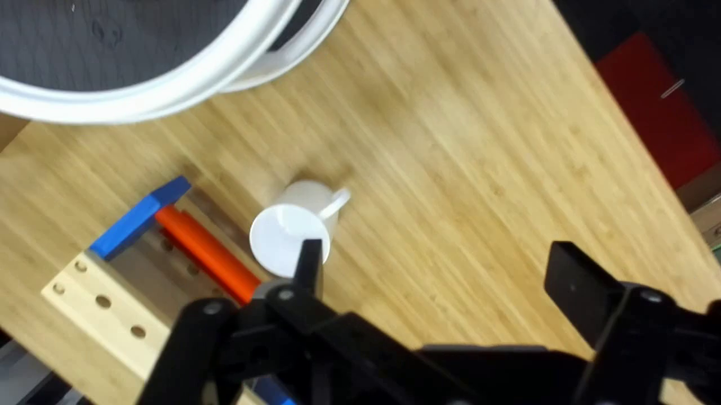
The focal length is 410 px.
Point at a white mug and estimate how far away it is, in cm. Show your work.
Pixel: (299, 218)
Edge pixels: (259, 213), (331, 239)
Size in pixels = √((331 - 259)² + (239 - 213)²) = 77 px
Actual size ≈ 6.7 cm
Distance = focal length · actual size / size in pixels = 410 · 6.7 / 77 = 35.7 cm
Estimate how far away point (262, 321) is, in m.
0.112
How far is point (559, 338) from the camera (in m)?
0.486
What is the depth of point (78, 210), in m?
0.485
